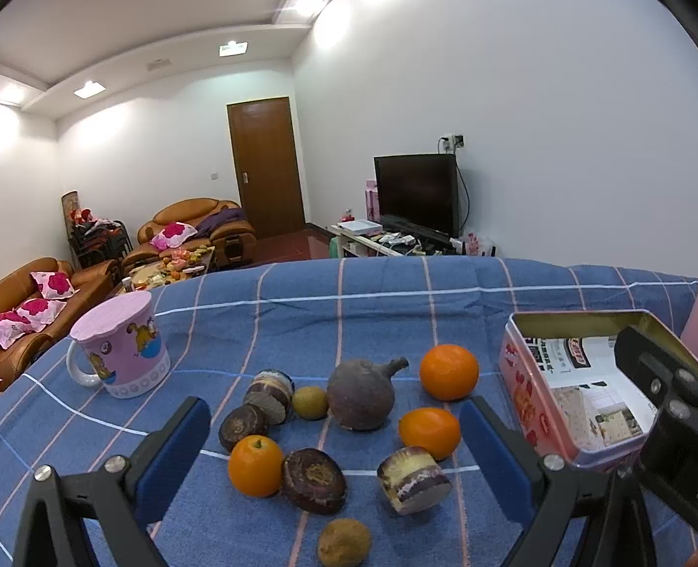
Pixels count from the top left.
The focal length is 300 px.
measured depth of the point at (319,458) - 15.0 cm
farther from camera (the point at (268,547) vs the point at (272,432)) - The point at (272,432)
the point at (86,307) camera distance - 179.0 cm
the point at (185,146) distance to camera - 336.1 cm
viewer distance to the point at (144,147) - 309.3 cm
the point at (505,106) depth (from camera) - 109.6 cm
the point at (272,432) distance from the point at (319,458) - 6.1 cm
